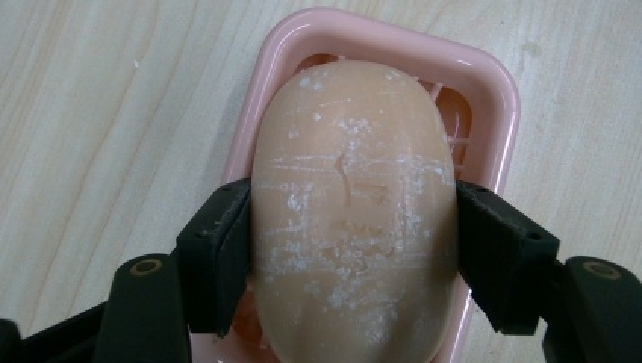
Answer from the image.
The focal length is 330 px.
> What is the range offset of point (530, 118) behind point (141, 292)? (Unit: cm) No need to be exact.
About 8 cm further away.
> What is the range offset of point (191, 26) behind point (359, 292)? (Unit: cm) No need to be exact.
About 6 cm further away.
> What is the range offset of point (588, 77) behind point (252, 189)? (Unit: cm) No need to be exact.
About 5 cm further away.
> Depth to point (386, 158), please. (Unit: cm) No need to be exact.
It's 8 cm away.
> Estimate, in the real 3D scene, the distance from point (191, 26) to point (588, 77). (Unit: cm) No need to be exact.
~17 cm
